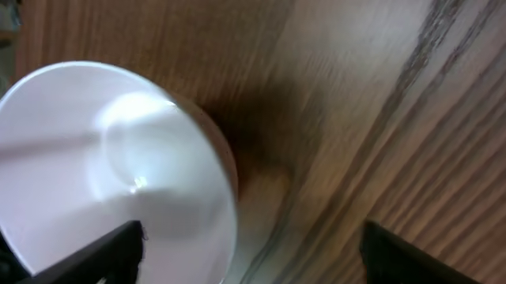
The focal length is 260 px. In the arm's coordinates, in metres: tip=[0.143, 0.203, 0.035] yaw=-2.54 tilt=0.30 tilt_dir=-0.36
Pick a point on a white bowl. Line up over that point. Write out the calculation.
White bowl: at (116, 158)
Spot straight below the gripper: (268, 184)
Error right in the image ≈ -0.095 m
Error up in the image ≈ 0.010 m
Image right, in the arm's axes = (cos(yaw), sin(yaw)) = (cos(-2.54), sin(-2.54)) = (-0.824, -0.566)
Image up, in the arm's axes = (-sin(yaw), cos(yaw)) = (0.566, -0.824)
Move = error right · image right + error up · image up = -0.095 · (-0.824, -0.566) + 0.010 · (0.566, -0.824) = (0.084, 0.046) m
New position = tip + move = (0.143, 0.203) + (0.084, 0.046) = (0.227, 0.249) m
Distance to move = √(0.084² + 0.046²) = 0.096 m
Lined up already (within 0.02 m)? 0.096 ≥ 0.02, so no
